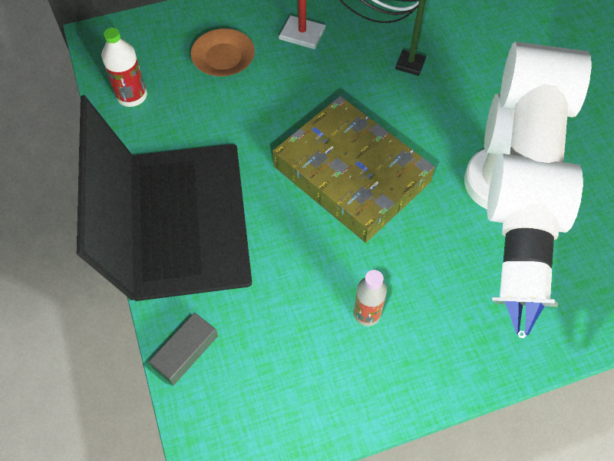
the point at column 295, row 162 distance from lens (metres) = 1.38
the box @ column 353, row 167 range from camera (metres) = 1.38
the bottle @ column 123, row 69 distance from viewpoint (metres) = 1.42
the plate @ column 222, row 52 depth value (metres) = 1.60
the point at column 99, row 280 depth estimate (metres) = 1.99
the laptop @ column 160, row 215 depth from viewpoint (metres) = 1.37
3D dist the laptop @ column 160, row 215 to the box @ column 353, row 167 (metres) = 0.39
